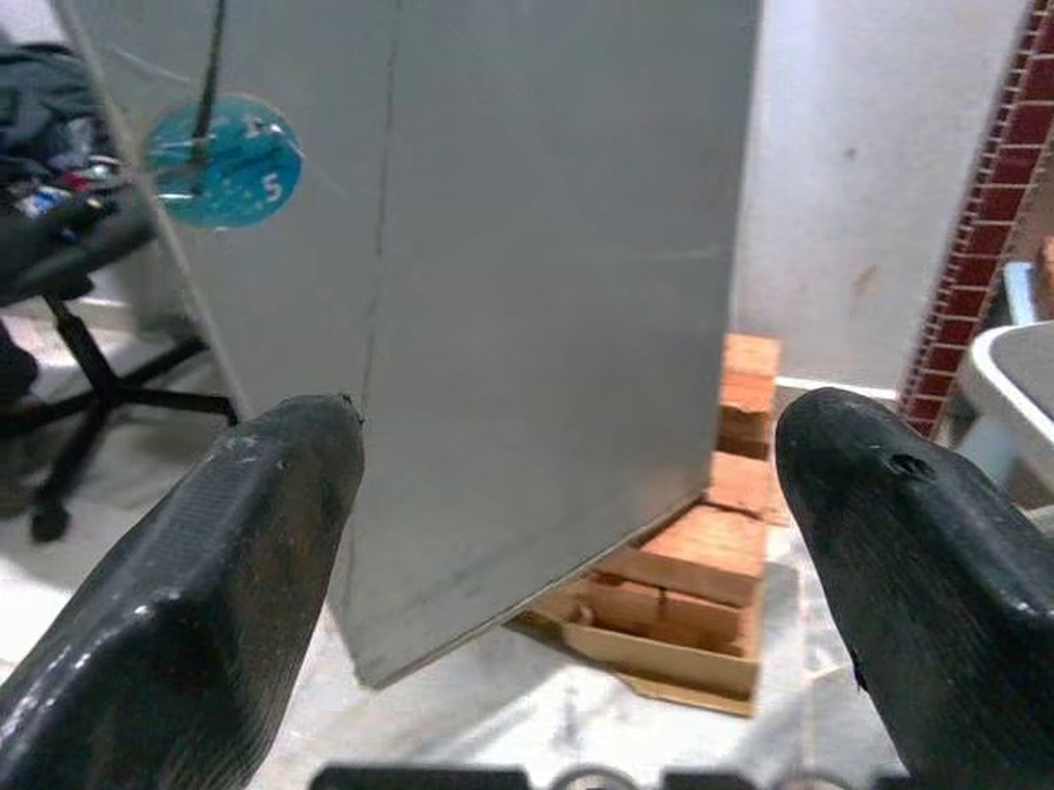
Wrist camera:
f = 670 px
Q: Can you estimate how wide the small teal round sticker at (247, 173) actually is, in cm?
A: Something like 7.3 centimeters.
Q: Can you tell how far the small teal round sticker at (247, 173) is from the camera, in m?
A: Roughly 0.346 meters from the viewpoint.
